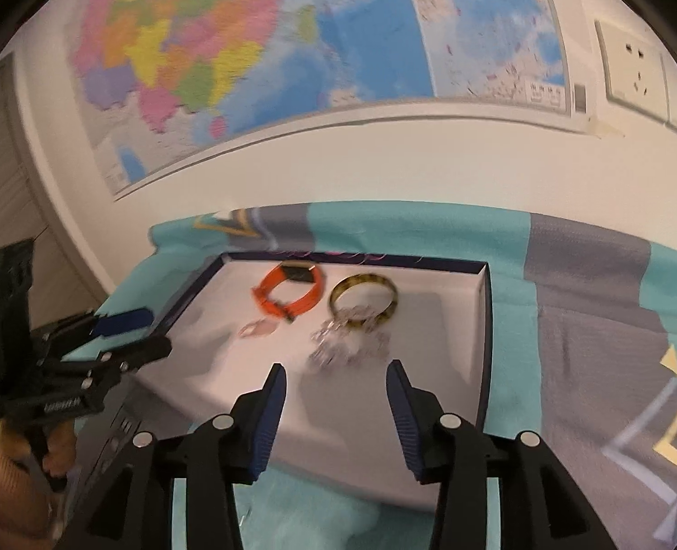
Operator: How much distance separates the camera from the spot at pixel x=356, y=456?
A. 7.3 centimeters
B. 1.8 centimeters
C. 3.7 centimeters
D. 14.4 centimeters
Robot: D
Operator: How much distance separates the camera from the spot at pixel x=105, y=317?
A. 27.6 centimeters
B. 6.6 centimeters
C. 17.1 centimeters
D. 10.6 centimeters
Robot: C
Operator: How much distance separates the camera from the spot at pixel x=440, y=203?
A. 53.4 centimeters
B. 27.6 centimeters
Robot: B
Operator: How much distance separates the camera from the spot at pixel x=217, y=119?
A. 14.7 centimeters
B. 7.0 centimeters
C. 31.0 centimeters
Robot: C
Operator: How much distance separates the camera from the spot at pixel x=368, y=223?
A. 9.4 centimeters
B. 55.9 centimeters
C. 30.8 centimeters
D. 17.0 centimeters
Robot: C
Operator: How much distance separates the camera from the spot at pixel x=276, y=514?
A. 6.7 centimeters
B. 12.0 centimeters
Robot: B
